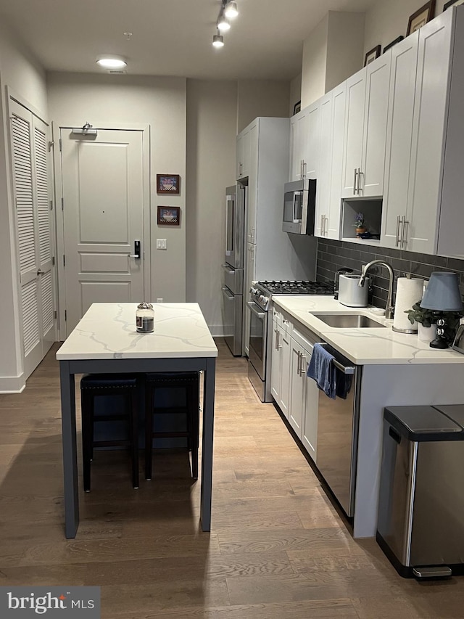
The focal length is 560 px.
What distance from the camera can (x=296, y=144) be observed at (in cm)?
469

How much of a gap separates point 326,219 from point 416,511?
7.22 feet

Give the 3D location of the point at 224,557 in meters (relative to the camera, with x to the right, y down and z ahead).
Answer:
(-0.03, 1.10, 2.50)

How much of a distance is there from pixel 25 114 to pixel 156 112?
1.61 m

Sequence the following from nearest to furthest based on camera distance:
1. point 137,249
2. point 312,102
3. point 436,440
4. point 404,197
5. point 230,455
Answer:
point 436,440 → point 404,197 → point 230,455 → point 312,102 → point 137,249

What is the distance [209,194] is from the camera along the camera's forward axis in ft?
21.5

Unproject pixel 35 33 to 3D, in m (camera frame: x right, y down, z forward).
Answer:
(-1.63, -2.29, 4.68)

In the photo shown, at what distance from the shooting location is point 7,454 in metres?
3.49

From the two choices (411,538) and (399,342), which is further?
(399,342)

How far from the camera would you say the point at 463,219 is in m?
2.51

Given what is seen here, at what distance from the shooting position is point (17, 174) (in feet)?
15.4

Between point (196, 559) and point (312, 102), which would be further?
point (312, 102)

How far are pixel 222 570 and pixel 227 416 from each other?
1845mm

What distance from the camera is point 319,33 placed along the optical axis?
14.3 feet

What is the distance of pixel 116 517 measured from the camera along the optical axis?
2.80m

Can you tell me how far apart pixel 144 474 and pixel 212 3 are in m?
3.19

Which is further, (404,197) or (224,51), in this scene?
(224,51)

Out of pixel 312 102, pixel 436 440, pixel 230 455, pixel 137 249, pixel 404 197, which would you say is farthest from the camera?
pixel 137 249

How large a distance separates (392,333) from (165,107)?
13.7 feet

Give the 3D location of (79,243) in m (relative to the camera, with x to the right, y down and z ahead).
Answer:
(-1.69, -0.73, 6.25)

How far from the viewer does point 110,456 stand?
3.51m

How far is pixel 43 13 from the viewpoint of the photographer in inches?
166

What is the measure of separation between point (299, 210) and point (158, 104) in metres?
2.64
